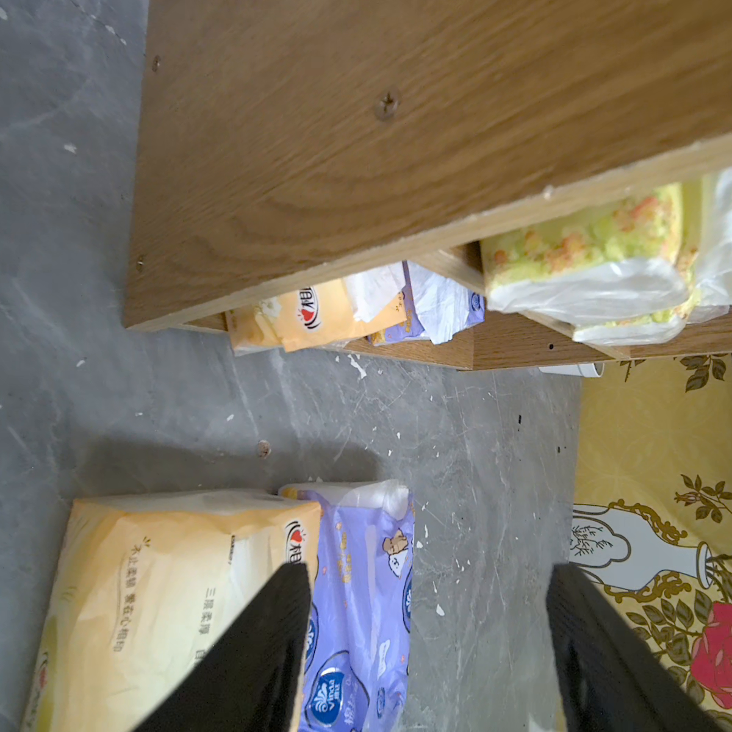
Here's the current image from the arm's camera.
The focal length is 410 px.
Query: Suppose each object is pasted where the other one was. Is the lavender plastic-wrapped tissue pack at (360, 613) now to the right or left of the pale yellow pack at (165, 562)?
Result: left
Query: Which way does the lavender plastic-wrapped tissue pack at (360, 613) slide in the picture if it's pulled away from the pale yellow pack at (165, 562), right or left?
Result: right
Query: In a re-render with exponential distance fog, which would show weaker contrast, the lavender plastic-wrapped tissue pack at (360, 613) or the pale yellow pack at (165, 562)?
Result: the lavender plastic-wrapped tissue pack
